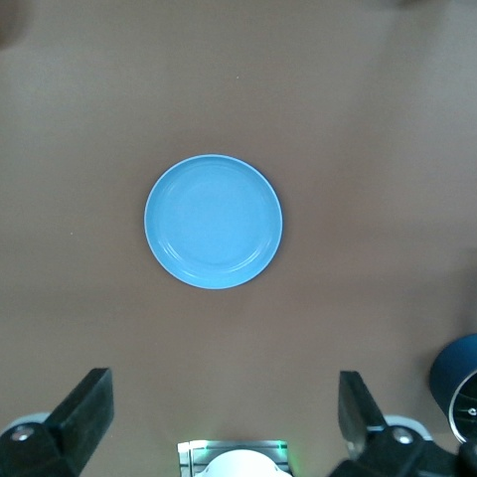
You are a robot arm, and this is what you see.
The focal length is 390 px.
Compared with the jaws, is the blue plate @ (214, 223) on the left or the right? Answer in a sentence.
In this image, the blue plate @ (214, 223) sits on the gripper's left.
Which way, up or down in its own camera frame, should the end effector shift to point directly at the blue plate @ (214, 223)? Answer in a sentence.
In the wrist camera frame, the gripper points at the blue plate @ (214, 223) by going up.
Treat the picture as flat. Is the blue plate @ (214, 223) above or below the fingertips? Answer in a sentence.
The blue plate @ (214, 223) appears above the fingertips in the picture.
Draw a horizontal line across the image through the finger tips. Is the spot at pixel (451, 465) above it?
No.
